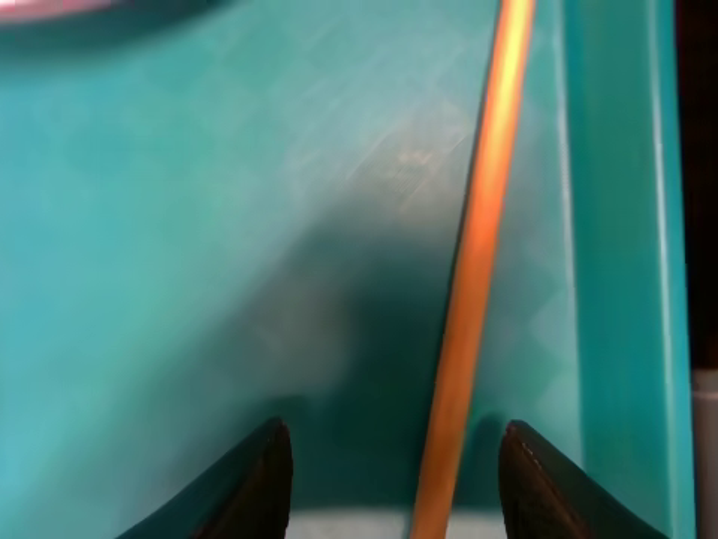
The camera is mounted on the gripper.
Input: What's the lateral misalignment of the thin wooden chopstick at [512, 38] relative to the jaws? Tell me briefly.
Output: 1.0 in to the right or so.
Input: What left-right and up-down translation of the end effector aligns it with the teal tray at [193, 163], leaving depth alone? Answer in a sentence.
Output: Jog 1.7 in to the left and 1.9 in up.
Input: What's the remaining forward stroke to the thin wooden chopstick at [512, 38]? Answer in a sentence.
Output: It's 1.6 in.
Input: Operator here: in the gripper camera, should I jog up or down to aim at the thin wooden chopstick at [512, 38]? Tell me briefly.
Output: Up from the camera's view.
